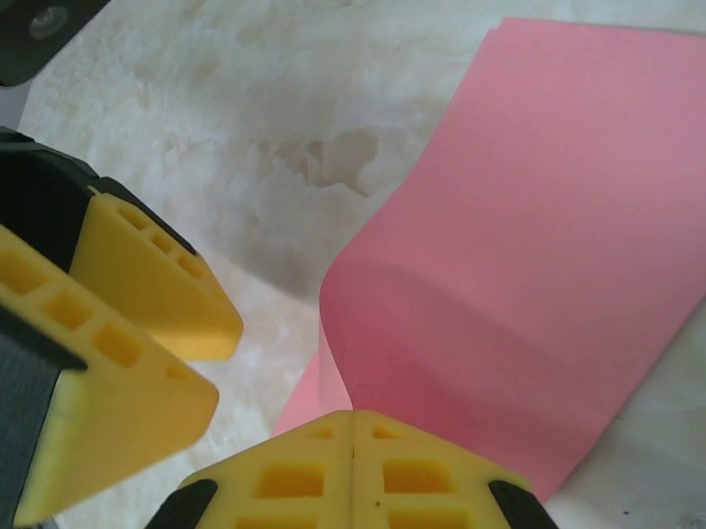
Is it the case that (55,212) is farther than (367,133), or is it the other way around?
(367,133)

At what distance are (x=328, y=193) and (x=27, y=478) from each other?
0.139 m

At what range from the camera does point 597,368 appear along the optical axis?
0.114 m

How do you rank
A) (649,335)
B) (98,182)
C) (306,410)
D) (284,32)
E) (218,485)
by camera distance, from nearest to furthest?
(218,485) → (649,335) → (98,182) → (306,410) → (284,32)

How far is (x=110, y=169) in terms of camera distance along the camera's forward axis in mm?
321

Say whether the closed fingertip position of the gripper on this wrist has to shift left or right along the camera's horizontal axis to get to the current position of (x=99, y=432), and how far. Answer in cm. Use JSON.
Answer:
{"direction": "left", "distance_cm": 4.5}

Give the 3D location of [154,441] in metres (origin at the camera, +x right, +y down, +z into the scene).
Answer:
(-0.041, 0.036, 0.089)

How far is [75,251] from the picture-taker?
0.123m

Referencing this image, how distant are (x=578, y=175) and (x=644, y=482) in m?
0.082

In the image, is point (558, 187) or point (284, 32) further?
point (284, 32)

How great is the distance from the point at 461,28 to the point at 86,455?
0.169 meters

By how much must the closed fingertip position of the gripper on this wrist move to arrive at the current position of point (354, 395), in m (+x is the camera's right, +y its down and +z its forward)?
(0.000, 0.011, 0.065)

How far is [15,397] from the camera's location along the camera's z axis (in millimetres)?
68

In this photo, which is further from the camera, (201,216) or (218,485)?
(201,216)

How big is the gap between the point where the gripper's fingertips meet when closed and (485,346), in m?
0.058

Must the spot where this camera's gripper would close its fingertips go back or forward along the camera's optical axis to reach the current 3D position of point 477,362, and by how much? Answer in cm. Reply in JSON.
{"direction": "forward", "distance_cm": 4.1}

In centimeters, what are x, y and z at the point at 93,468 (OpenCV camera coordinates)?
(-4.6, 3.5, 7.5)

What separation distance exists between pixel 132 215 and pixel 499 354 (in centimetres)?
11.9

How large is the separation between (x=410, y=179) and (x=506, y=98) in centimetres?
4.1

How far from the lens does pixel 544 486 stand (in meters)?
0.117

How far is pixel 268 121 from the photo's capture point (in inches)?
8.49

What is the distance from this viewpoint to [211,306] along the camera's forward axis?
131 mm

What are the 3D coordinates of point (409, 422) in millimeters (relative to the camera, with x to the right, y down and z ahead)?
(19, 51, 144)

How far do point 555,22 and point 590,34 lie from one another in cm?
1.3

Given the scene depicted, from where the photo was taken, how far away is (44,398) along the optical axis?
0.227ft

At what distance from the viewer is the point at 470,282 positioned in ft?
0.458

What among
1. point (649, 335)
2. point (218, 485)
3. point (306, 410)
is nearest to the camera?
point (218, 485)
